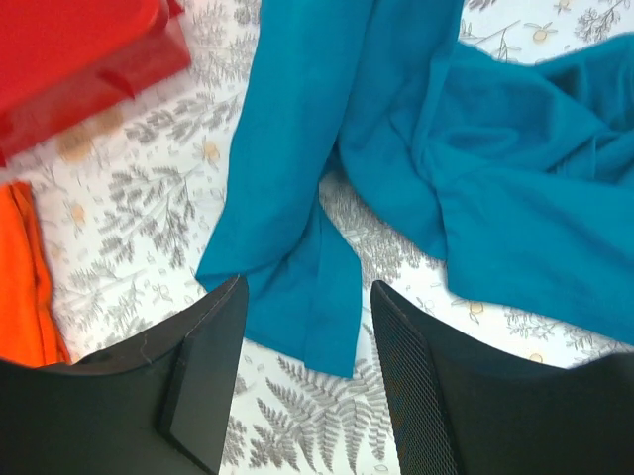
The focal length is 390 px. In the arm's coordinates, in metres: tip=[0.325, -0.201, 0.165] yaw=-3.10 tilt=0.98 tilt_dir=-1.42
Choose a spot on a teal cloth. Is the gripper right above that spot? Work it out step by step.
Teal cloth: at (498, 163)
Spot straight below the gripper: (338, 283)
Offset right in the image ≈ 0.105 m
Offset up in the image ≈ 0.078 m
Image right, in the arm's axes = (cos(yaw), sin(yaw)) = (cos(-3.10), sin(-3.10)) = (-0.999, -0.042)
Image up, in the arm's axes = (-sin(yaw), cos(yaw)) = (0.042, -0.999)
Move = offset right × image right + offset up × image up = 0.105 × (-0.999, -0.042) + 0.078 × (0.042, -0.999) = (-0.102, -0.082) m
Target = tip + move = (0.325, -0.201) + (-0.102, -0.082) = (0.223, -0.283) m
Distance to move = √((-0.102)² + (-0.082)²) = 0.131 m
Lined up (within 0.02 m)? 0.131 ≥ 0.02, so no
